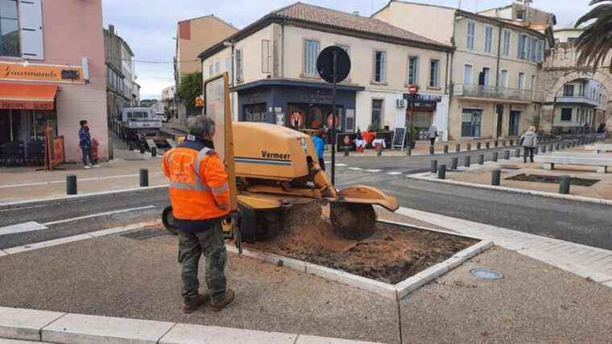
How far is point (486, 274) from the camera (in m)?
4.55
